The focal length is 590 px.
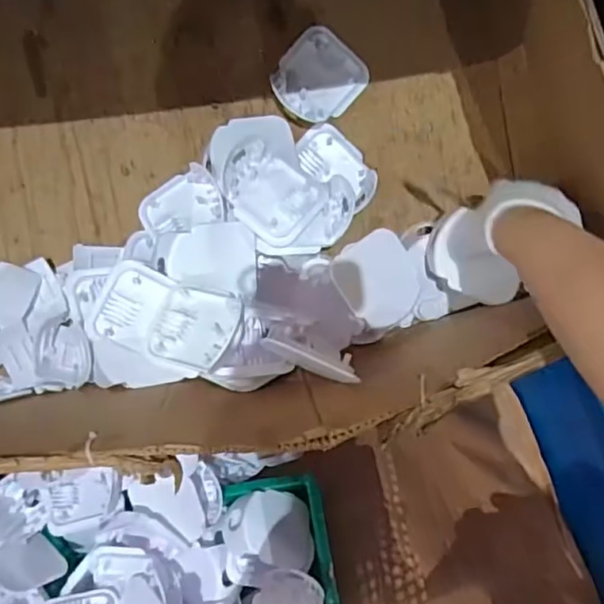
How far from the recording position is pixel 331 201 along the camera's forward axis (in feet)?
2.039

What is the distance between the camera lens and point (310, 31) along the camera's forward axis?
640mm

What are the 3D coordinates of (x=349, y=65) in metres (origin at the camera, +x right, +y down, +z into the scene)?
(0.053, -0.260, 0.645)

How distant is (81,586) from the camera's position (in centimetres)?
68.5

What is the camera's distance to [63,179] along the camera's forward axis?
0.632 meters

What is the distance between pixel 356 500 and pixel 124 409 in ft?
1.270

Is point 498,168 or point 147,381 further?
point 498,168

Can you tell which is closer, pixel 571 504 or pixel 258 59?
pixel 258 59

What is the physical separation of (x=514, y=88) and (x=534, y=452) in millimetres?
486

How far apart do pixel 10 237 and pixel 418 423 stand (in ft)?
1.525

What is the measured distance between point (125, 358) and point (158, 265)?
101mm

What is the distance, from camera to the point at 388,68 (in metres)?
0.660

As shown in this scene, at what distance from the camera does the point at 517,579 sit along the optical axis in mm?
746

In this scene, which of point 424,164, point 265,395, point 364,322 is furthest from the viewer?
point 424,164

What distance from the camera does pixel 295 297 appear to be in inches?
26.20

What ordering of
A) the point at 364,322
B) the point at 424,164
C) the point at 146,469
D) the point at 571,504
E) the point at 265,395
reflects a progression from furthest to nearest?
the point at 571,504, the point at 424,164, the point at 364,322, the point at 265,395, the point at 146,469

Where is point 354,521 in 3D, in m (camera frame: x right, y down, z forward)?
(0.071, 0.298, 0.796)

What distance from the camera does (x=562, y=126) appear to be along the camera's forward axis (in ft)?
1.706

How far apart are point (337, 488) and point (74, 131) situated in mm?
555

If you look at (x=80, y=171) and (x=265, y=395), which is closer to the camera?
(x=265, y=395)

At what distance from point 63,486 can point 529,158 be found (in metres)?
0.665

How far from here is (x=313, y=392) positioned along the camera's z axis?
54.3cm

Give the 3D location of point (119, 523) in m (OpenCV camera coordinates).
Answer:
(-0.221, 0.267, 0.710)
